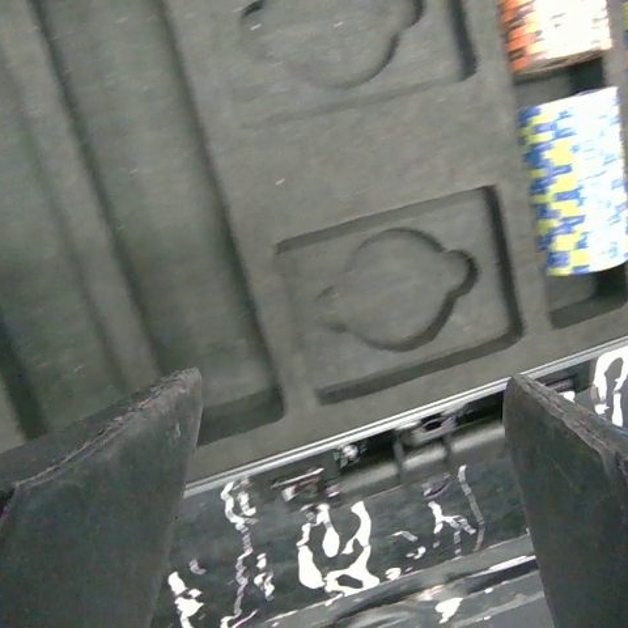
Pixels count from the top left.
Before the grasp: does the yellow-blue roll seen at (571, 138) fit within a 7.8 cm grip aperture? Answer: yes
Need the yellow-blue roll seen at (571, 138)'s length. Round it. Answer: approx. 7 cm
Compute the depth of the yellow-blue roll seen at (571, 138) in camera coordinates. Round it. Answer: approx. 21 cm
